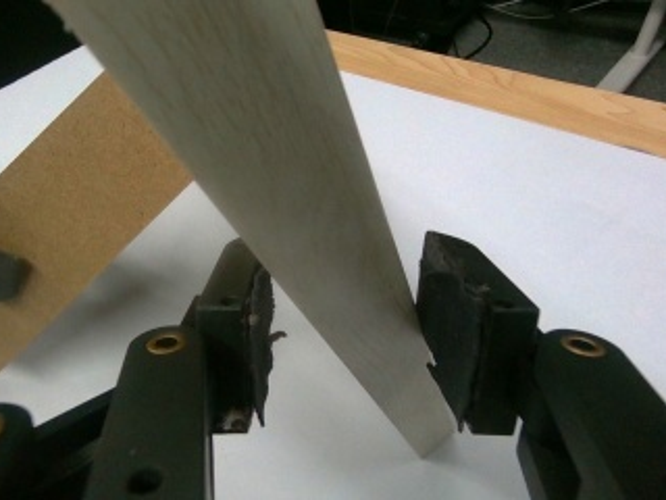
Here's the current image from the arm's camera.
The estimated depth of pixel (506, 448) from the camera is 7.3 in.
From the camera's viewpoint, the closer of pixel (123, 344) and pixel (117, 217) is pixel (117, 217).
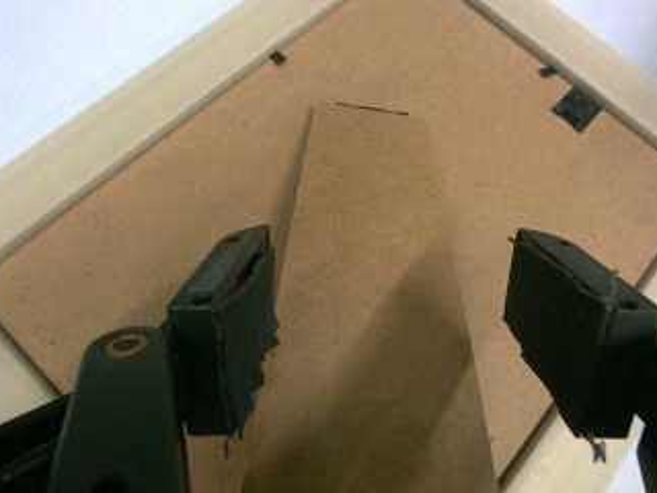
The estimated depth of pixel (559, 163) from the camera is 6.2 in.
From the camera's viewpoint, the closer of pixel (653, 181) and pixel (103, 327) is pixel (103, 327).
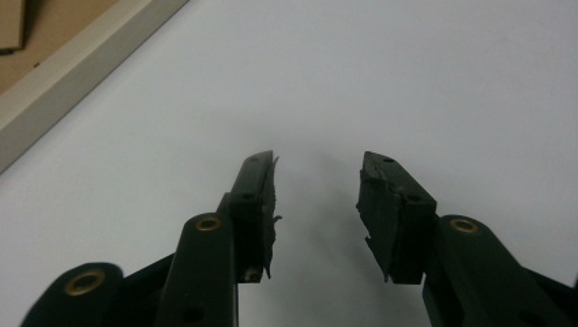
The estimated depth of pixel (288, 38) from the camera is 8.1 in.
From the camera's viewpoint, the closer of pixel (431, 126) and pixel (156, 21) is pixel (431, 126).
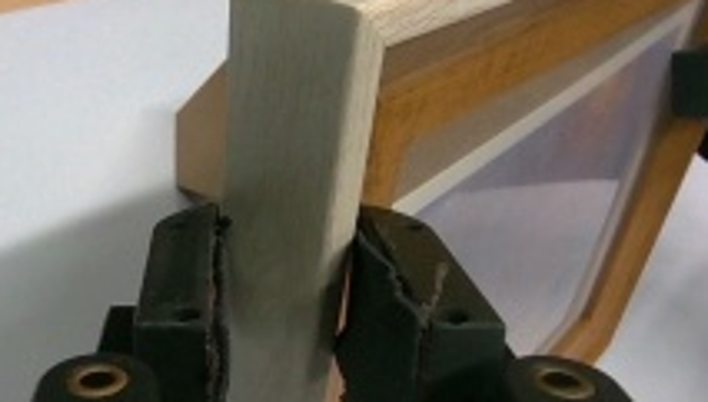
The estimated depth of pixel (174, 38) from the camera is 14.7 in.
From the camera's viewpoint, the closer of pixel (543, 257) and pixel (287, 34) is pixel (287, 34).
